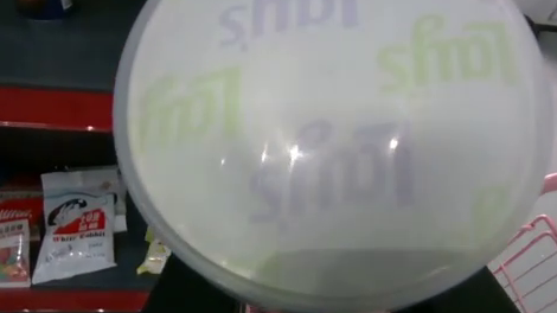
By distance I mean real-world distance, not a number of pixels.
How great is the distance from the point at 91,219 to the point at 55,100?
0.387 metres

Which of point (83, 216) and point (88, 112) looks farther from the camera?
point (83, 216)

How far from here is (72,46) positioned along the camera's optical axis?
46.2cm

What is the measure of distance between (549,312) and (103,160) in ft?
5.050

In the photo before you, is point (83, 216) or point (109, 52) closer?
point (109, 52)

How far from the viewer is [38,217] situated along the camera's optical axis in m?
0.713

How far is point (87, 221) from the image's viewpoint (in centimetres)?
71.5

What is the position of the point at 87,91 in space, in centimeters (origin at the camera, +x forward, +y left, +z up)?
(39.7, 19.8, 6.6)

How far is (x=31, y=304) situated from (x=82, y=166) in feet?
1.000

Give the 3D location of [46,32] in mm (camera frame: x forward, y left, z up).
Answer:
(487, 293, 156)

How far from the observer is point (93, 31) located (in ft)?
1.639

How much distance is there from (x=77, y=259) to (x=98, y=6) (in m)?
0.429

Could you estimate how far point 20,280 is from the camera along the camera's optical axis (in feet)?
2.159

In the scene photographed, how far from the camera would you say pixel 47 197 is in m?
0.735

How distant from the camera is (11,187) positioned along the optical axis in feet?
2.550

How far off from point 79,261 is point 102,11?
1.401 ft

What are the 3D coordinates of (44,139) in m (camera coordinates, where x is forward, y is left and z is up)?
(0.805, 0.492, 0.035)

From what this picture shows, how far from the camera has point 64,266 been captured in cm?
67.5

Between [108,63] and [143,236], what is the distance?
408 mm

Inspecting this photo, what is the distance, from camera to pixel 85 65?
1.412 ft
